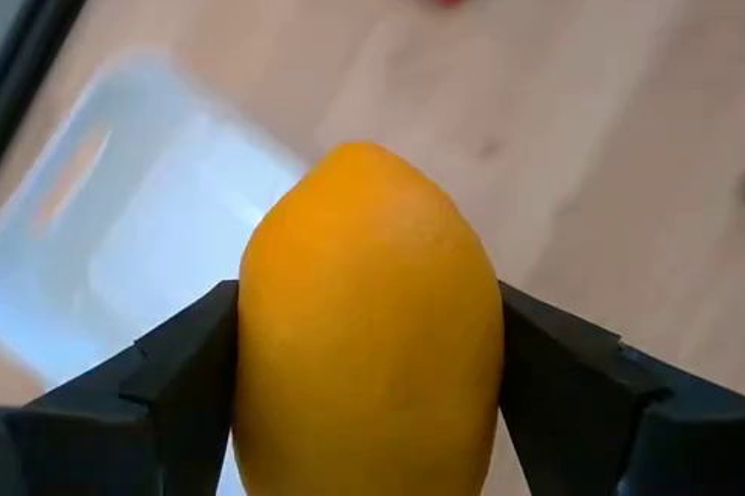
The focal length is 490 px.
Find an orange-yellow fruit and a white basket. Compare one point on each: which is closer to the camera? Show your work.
Orange-yellow fruit: pixel (368, 327), depth ≈ 7.8 cm
White basket: pixel (116, 238), depth ≈ 27.6 cm
Depths: 7.8 < 27.6
Answer: orange-yellow fruit
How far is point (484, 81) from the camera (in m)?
0.264
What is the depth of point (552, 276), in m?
0.260
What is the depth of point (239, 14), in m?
0.274
